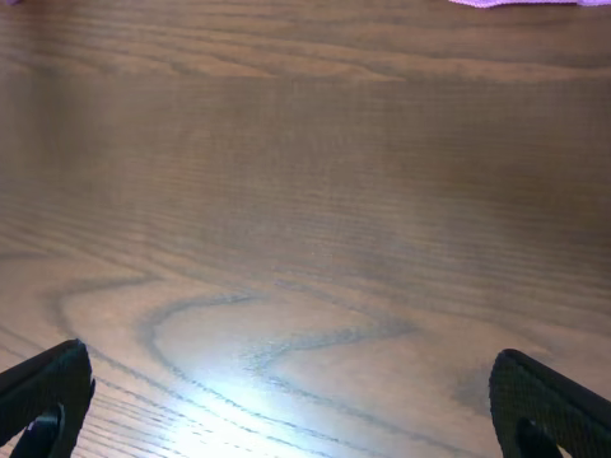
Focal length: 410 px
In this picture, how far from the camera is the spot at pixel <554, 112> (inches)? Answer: 11.2 inches
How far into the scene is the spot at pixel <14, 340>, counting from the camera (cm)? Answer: 34.2 centimeters
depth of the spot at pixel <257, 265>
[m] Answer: 0.307 meters
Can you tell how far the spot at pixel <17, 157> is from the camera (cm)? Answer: 38.7 centimeters
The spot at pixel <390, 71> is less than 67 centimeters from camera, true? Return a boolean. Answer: True
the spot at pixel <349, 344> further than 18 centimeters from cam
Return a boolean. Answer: True
